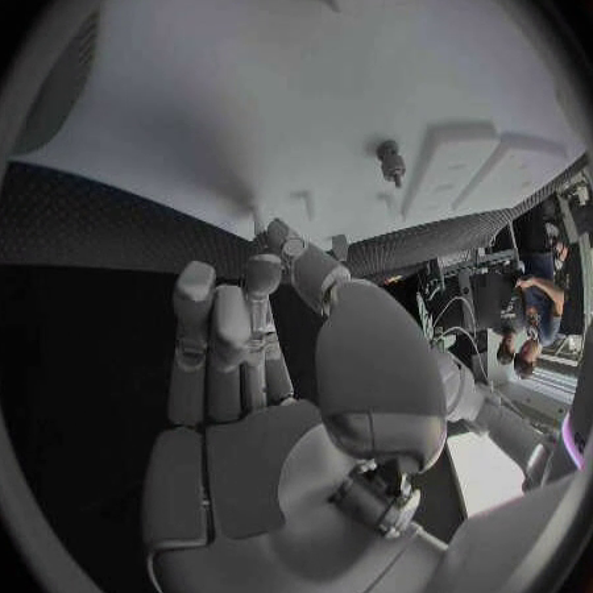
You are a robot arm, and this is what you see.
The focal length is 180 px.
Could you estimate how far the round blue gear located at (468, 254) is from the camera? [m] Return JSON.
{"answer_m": null}

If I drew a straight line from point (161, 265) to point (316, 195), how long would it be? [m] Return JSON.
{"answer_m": 0.194}

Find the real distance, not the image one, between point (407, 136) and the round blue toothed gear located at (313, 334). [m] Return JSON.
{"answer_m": null}

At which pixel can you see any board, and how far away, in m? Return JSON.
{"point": [289, 103], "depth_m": 0.057}

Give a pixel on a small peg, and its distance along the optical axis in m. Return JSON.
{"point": [389, 157], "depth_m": 0.082}

